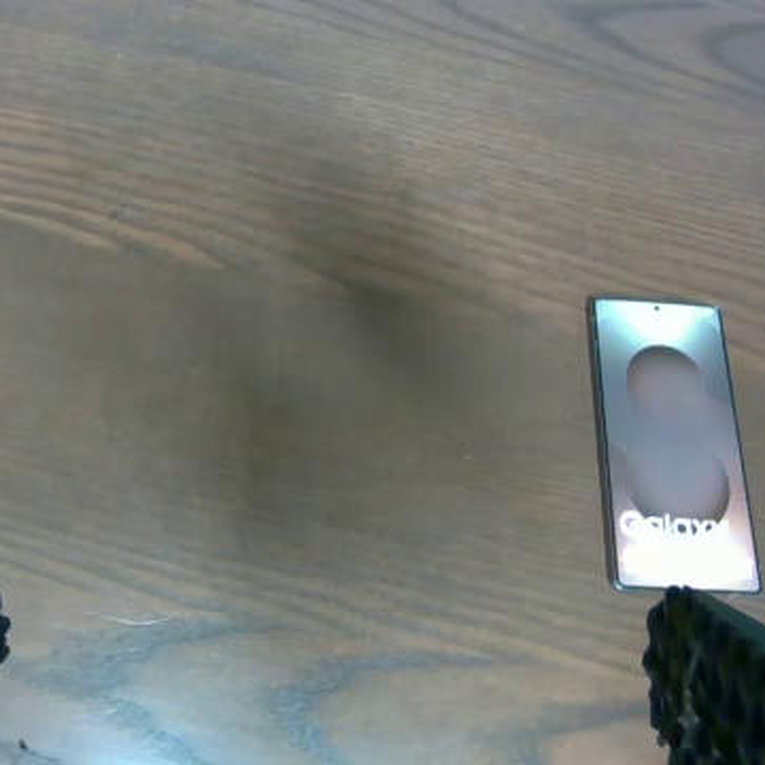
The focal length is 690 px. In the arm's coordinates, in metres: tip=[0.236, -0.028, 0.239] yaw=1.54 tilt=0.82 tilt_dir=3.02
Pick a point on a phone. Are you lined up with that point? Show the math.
Phone: pixel (672, 470)
Going straight down, the gripper lands at: (267, 640)
Offset right in the picture ≈ 0.216 m
Offset up in the picture ≈ 0.089 m
Picture right, in the arm's axes = (cos(yaw), sin(yaw)) = (cos(1.54), sin(1.54)) = (0.031, 1.000)
Picture up, in the arm's axes = (-sin(yaw), cos(yaw)) = (-1.000, 0.031)
Move = offset right × picture right + offset up × picture up = 0.216 × (0.031, 1.000) + 0.089 × (-1.000, 0.031) = (-0.082, 0.219) m
Goal = tip + move = (0.236, -0.028) + (-0.082, 0.219) = (0.154, 0.191) m
Distance to move = √((-0.082)² + 0.219²) = 0.234 m
Lined up (within 0.02 m)? 0.234 ≥ 0.02, so no
